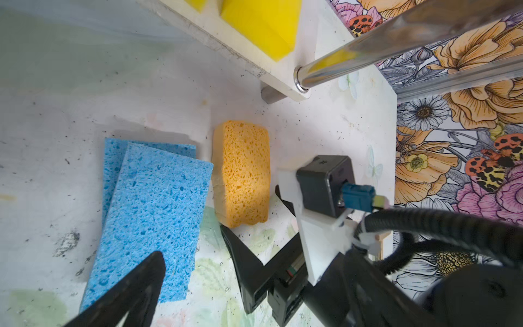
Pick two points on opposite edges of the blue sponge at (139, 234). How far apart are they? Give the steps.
Physical size ≈ 7.5 cm
Opposite edges: (105, 224), (195, 250)
Size in pixels = √((195 - 105)² + (250 - 224)²) = 94 px
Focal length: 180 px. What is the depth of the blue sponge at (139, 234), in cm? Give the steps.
Distance from the camera = focal length · physical size / size in pixels = 180 · 7.5 / 94 = 14.4 cm
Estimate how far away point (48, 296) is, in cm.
13.9
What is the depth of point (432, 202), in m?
0.569
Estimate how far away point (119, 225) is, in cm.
14.3
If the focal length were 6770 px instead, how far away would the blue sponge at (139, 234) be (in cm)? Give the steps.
Distance from the camera = focal length · physical size / size in pixels = 6770 · 7.5 / 94 = 540.2 cm
